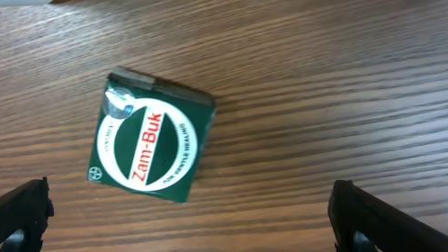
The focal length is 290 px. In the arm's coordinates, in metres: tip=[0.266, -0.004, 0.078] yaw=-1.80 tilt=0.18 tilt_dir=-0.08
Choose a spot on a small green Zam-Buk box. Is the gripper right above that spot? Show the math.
Small green Zam-Buk box: pixel (153, 147)
Spot straight below the gripper: (192, 120)
Offset right in the picture: about -0.021 m
Offset up in the picture: about -0.015 m
Picture right, in the arm's axes = (cos(yaw), sin(yaw)) = (cos(-1.80), sin(-1.80)) = (-0.227, -0.974)
Picture up, in the arm's axes = (-sin(yaw), cos(yaw)) = (0.974, -0.227)
Move = offset right * picture right + offset up * picture up = -0.021 * (-0.227, -0.974) + (-0.015) * (0.974, -0.227) = (-0.010, 0.024) m
Goal = tip + move = (0.266, -0.004) + (-0.010, 0.024) = (0.256, 0.020) m
Length of the move = sqrt((-0.010)^2 + 0.024^2) = 0.026 m
Lined up (within 0.02 m)? 0.026 >= 0.02, so no
